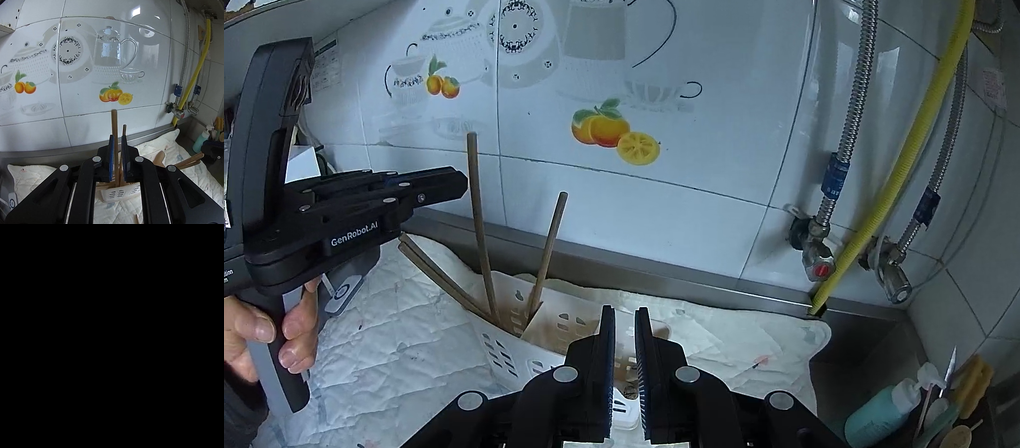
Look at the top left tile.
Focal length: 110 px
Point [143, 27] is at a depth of 21.4 centimeters.
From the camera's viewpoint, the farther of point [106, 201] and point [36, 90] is point [106, 201].
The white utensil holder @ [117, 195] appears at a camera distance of 21.1 centimeters.
